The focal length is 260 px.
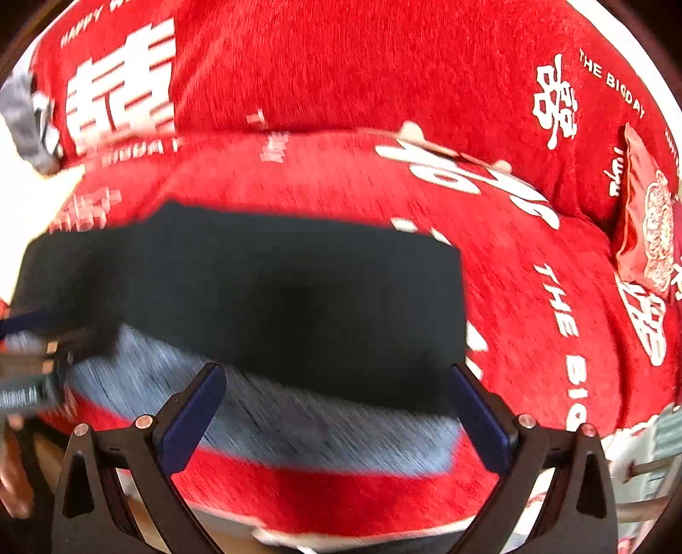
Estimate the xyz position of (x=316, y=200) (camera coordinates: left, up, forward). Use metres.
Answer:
(0.021, 0.101, 0.281)

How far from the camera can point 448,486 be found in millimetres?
142

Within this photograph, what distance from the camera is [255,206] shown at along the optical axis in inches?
10.50

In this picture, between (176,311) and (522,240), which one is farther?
(522,240)

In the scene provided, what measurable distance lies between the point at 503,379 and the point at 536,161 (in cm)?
44.3

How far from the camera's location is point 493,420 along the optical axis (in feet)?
0.22

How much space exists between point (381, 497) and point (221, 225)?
250 mm

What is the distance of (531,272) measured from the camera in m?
0.26

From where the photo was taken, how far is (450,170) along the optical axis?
383mm

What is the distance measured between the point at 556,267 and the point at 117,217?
0.65 m

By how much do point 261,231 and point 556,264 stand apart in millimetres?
388

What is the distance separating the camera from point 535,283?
9.83 inches

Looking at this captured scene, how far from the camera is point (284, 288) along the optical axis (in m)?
0.18

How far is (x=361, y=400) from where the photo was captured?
0.507 feet

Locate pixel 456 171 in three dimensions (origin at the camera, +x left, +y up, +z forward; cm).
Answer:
(-21.2, 20.6, 38.5)

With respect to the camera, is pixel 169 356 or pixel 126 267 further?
pixel 126 267

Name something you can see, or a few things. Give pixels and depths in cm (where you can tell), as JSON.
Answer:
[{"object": "pants", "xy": [273, 294], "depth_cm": 18.2}, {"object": "red printed packet", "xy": [648, 213]}, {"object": "matching backrest", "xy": [341, 64]}]

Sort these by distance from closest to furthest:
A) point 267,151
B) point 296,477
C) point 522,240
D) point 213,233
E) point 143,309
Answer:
point 296,477 → point 143,309 → point 213,233 → point 522,240 → point 267,151
